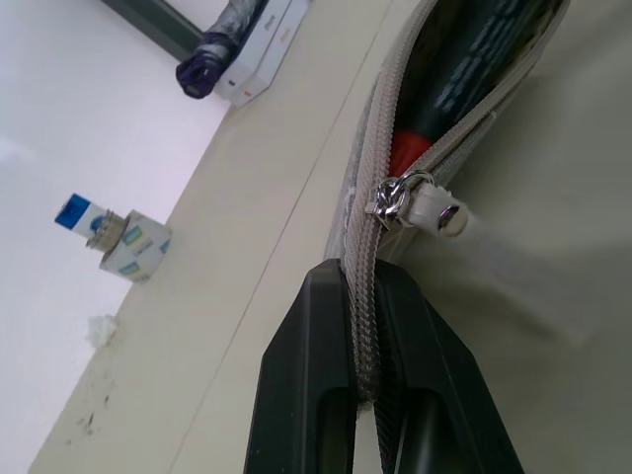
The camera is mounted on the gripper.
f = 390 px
Need depth of the surface at <425, 148> from the camera. In cm, please. A rough figure will do. Format: JSON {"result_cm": 11}
Range to the surface at <271, 396>? In cm, please. A rough figure will do. Format: JSON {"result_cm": 6}
From this vantage point, how far off is the surface at <381, 309>? In cm, please. A rough figure will do. Format: JSON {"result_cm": 7}
How far away from the viewer does the surface at <298, 207> sit? In cm, please. A rough figure will do. Format: JSON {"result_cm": 32}
Identify whichever of the surface at <380, 157> and the surface at <433, 119> lies farther from the camera. Format: JSON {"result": "surface at <433, 119>"}
What distance separates the surface at <465, 54> from the camera? In cm, please. A rough figure will do. Format: JSON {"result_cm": 12}
Please compute the straight-line distance between the surface at <425, 148> and the surface at <381, 309>. In cm, please. A rough figure will do. Format: JSON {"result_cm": 6}
